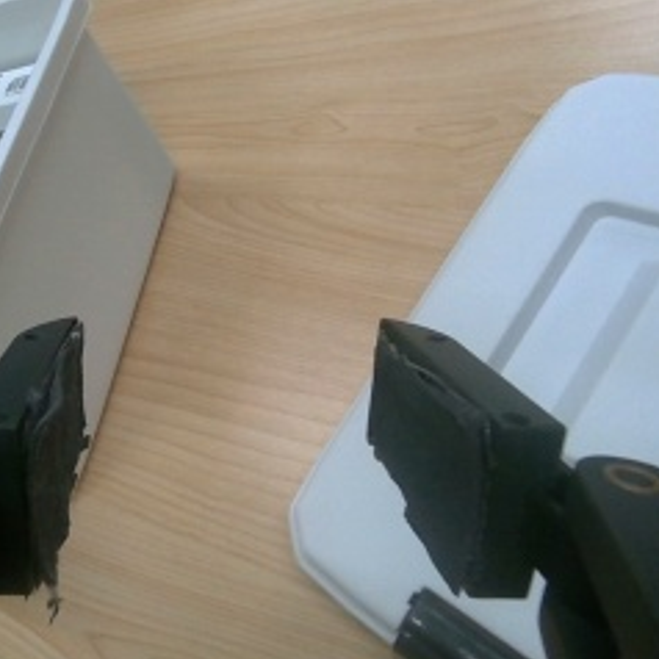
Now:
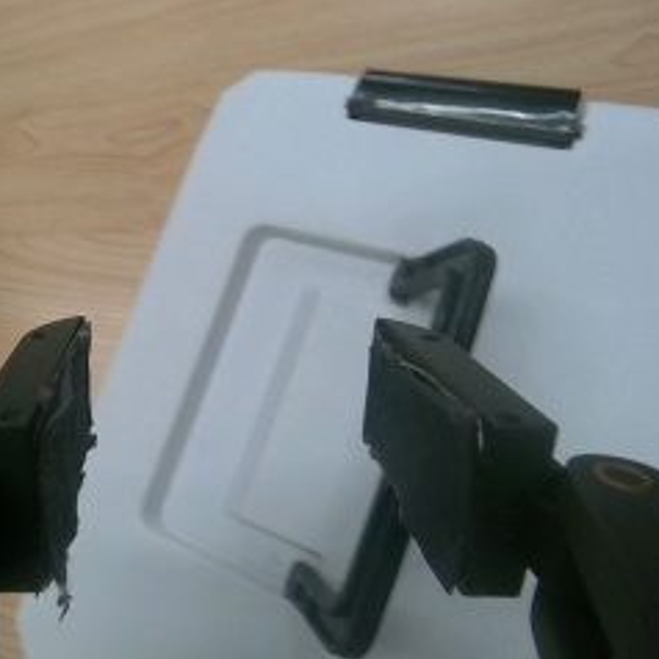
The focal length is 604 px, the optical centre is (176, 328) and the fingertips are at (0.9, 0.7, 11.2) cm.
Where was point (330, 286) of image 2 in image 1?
out of view
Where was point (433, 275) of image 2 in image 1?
out of view
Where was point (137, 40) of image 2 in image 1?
[458, 52]
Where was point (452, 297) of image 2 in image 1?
out of view
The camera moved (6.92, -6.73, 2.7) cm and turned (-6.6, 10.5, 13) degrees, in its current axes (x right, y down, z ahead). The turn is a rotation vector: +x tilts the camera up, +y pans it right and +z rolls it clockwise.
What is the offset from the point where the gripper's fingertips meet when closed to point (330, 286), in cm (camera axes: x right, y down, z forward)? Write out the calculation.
In image 1: out of view, so can't triangulate
Depth by eye: about 20.0 cm
Right of the camera = (x - centre x) * depth / focal length = (330 - 176) * 20.0 / 604 = 5.1 cm
Down from the camera = (y - centre y) * depth / focal length = (286 - 328) * 20.0 / 604 = -1.4 cm
Offset = (right, down, depth) - fingertips = (5.1, -1.4, 20.0) - (0.9, 0.7, 11.2) = (4.2, -2.1, 8.8) cm
Between the fingers? no
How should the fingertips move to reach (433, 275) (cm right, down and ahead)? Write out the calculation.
In image 1: out of view, so can't triangulate
Depth by eye: about 16.1 cm
Right of the camera = (x - centre x) * depth / focal length = (433 - 176) * 16.1 / 604 = 6.9 cm
Down from the camera = (y - centre y) * depth / focal length = (275 - 328) * 16.1 / 604 = -1.4 cm
Offset = (right, down, depth) - fingertips = (6.9, -1.4, 16.1) - (0.9, 0.7, 11.2) = (6.0, -2.1, 4.9) cm
Between the fingers? no
